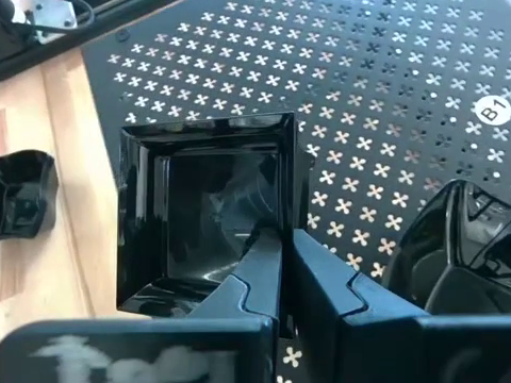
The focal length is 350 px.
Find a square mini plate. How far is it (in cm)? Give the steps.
Position in the image: (207, 181)
Edges: (119, 214), (300, 214)
Apparent span = 300 - 119 = 181 px
Actual span ≈ 6.4 cm
Depth = focal length × actual span / apparent span = 350 × 6.4 / 181 = 12.4 cm
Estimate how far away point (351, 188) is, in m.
0.159
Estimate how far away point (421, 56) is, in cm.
17.8
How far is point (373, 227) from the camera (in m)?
0.151
